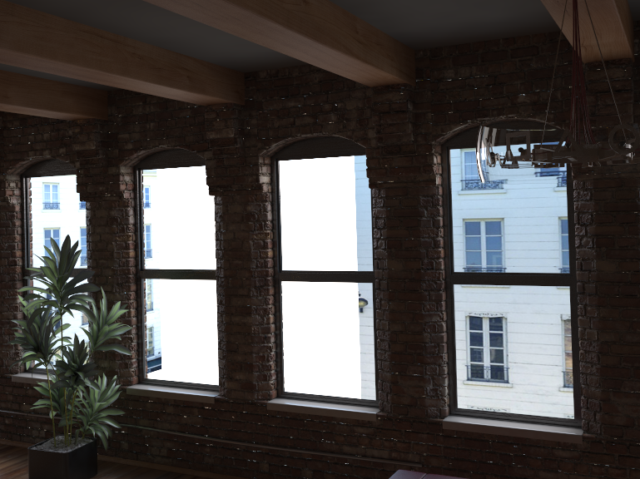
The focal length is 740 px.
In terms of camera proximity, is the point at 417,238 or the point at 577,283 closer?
the point at 577,283

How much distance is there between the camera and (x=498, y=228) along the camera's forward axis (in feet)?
17.7

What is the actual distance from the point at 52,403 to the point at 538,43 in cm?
500

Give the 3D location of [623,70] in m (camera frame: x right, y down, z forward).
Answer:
(1.90, -1.06, 4.60)

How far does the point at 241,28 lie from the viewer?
3556 mm

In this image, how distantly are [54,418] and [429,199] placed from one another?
4229 mm

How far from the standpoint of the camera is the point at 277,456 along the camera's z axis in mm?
6053

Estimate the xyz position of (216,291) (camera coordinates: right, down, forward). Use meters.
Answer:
(-0.89, 0.44, 6.34)

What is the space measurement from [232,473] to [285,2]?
13.6ft

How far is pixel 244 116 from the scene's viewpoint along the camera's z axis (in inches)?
237

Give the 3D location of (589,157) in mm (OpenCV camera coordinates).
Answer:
(931, -284, 2555)

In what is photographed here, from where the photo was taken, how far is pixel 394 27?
4665 mm

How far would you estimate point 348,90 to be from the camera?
5603 mm

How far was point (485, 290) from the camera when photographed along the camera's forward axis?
543 cm

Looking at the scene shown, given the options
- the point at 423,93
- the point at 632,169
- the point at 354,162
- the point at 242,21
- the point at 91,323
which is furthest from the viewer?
the point at 91,323

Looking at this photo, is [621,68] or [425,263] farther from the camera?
[425,263]

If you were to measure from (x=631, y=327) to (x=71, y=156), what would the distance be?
4990mm

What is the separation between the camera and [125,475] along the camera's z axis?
6442mm

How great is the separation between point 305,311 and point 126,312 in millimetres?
1787

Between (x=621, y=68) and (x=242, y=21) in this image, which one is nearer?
(x=242, y=21)

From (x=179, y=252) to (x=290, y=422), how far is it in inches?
71.8

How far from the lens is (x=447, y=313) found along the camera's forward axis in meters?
5.55

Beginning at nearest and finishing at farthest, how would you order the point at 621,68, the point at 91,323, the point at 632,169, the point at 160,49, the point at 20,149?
the point at 632,169 < the point at 621,68 < the point at 160,49 < the point at 91,323 < the point at 20,149
